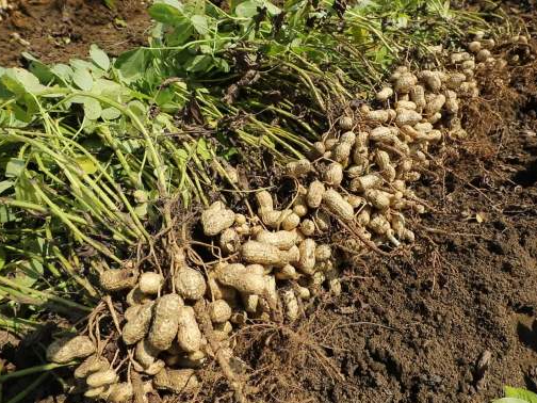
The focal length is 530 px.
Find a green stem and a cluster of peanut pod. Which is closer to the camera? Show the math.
Green stem: at (7, 280), depth ≈ 36.5 cm
Cluster of peanut pod: at (285, 234), depth ≈ 40.5 cm
Depths: 36.5 < 40.5
Closer to the camera: green stem
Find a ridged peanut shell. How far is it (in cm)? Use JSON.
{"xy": [165, 321], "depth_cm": 33.2}
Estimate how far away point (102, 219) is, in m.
0.38
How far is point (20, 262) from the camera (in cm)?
40.2
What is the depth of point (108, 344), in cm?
34.5
